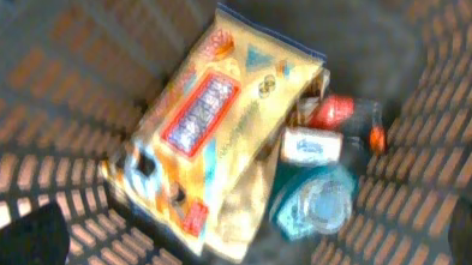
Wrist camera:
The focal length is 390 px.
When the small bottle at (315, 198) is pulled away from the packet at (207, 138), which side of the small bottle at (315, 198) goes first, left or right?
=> Right
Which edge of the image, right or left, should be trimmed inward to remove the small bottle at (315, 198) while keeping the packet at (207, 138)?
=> Right
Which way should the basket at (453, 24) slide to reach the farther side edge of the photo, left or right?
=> Left
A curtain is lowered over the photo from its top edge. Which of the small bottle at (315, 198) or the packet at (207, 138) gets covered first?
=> The packet
